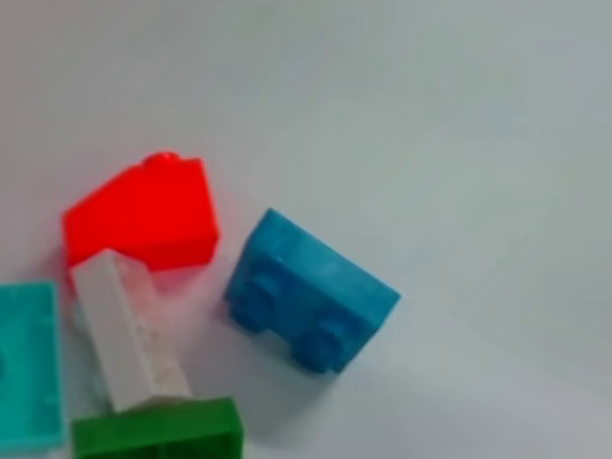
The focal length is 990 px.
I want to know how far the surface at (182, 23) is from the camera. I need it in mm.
Roughly 244 mm

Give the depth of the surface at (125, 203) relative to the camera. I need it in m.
Roughly 0.205 m

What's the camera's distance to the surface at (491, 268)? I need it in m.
Roughly 0.236 m

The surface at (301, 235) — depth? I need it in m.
Roughly 0.193 m

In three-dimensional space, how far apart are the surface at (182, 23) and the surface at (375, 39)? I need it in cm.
Roughly 5.0 cm

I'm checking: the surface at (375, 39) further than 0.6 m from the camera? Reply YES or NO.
NO

